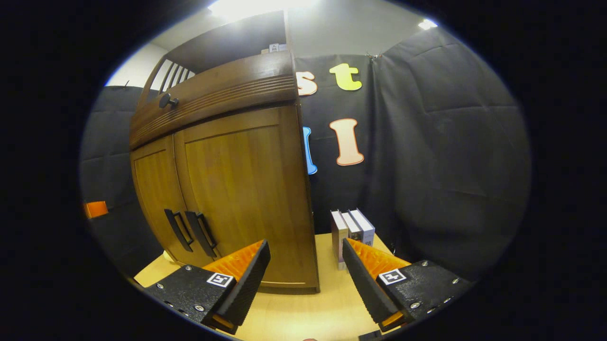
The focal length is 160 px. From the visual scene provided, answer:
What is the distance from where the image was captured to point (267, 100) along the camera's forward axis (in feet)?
0.671

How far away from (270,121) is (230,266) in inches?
8.80

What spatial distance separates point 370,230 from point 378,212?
1.333ft

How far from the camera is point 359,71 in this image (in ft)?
2.008

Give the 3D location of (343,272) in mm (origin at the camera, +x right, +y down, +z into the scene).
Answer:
(129, 369, 390)

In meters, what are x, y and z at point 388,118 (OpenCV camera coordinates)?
(0.393, -0.297, 0.587)

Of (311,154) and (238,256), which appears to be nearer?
(238,256)

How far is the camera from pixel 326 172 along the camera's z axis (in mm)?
719

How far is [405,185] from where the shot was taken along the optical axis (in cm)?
52.3

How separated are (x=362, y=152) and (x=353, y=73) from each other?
1.679ft

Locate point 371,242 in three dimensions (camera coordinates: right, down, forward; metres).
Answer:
(0.192, 0.224, 0.368)

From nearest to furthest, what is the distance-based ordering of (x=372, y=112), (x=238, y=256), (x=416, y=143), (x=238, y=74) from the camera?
(x=238, y=256)
(x=238, y=74)
(x=416, y=143)
(x=372, y=112)

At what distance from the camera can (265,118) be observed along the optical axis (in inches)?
8.72

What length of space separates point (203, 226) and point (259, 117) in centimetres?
28.5

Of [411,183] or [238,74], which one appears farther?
[411,183]

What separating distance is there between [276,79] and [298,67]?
0.655 m

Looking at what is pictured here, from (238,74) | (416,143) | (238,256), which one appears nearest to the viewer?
(238,256)

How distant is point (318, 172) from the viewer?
0.719 m

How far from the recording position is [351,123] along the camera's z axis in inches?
26.35

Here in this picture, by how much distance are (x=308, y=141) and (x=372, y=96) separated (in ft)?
1.441

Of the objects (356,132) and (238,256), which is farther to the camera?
(356,132)

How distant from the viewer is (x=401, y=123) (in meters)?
0.512

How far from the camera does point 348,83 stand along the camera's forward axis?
0.634m
